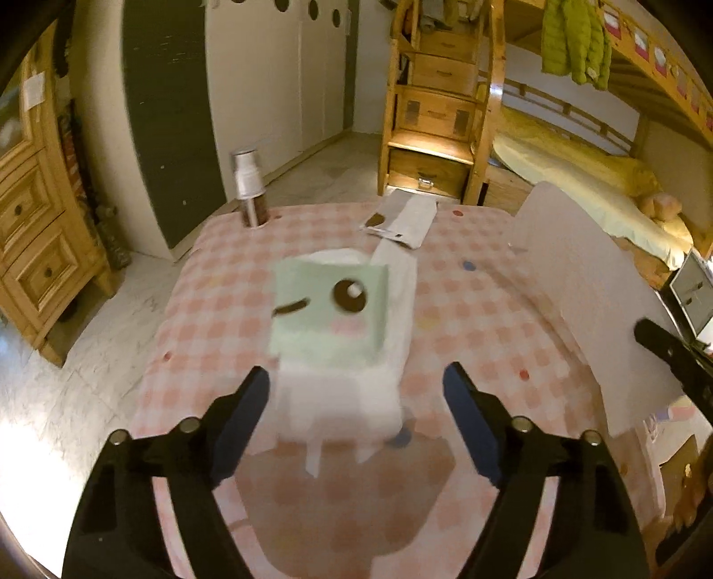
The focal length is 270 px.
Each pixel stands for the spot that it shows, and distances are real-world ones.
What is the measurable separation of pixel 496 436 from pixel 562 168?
153.9 centimetres

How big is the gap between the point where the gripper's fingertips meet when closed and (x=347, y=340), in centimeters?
3.1

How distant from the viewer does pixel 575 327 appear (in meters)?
0.17

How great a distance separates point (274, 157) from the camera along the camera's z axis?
1320mm

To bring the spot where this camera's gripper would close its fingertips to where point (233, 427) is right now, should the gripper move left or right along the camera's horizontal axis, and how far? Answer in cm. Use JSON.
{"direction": "left", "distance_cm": 3.9}

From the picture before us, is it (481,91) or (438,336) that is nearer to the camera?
(438,336)

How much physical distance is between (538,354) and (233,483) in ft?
0.79

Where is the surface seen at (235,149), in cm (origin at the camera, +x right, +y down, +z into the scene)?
(-53.7, -67.7, 100.2)

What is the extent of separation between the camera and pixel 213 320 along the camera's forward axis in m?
0.20

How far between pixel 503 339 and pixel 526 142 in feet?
5.83

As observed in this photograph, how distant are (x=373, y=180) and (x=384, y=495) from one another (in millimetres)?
1523

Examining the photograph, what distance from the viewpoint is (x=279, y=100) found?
113.2cm

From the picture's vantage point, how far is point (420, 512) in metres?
0.12

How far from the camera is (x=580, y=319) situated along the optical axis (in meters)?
0.16

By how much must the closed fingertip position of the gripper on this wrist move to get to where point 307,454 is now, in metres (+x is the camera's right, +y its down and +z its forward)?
(-0.028, 0.054, 0.009)

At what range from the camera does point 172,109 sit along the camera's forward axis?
596mm

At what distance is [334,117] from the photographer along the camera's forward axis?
1828mm

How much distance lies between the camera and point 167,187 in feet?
2.41

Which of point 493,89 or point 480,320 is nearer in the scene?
point 480,320

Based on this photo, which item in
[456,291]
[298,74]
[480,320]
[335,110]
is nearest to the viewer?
[480,320]

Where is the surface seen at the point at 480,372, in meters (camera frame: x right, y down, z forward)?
(0.090, 0.052, 0.180)

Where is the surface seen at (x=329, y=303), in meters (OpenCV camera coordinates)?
(-0.016, 0.001, 0.167)

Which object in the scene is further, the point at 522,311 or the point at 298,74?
the point at 298,74

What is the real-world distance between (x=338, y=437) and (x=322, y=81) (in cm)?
207.6

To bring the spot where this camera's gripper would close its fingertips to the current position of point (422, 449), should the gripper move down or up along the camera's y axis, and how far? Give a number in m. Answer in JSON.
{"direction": "down", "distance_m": 0.054}

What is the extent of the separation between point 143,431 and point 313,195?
1293 mm

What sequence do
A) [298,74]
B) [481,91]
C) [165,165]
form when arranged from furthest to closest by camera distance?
[481,91] > [298,74] > [165,165]
